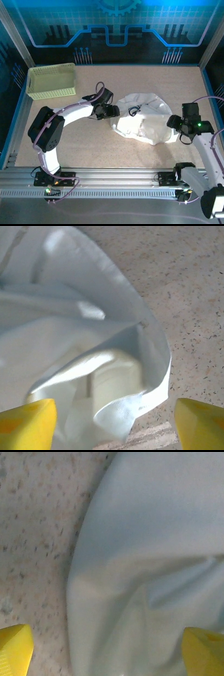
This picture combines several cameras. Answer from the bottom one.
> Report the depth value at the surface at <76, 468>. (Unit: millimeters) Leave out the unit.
117
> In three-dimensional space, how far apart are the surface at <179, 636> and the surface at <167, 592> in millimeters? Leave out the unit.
29
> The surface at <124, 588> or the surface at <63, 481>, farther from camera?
surface at <124, 588>
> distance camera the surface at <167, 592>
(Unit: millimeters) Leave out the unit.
133
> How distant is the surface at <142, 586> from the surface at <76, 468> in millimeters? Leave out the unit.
81
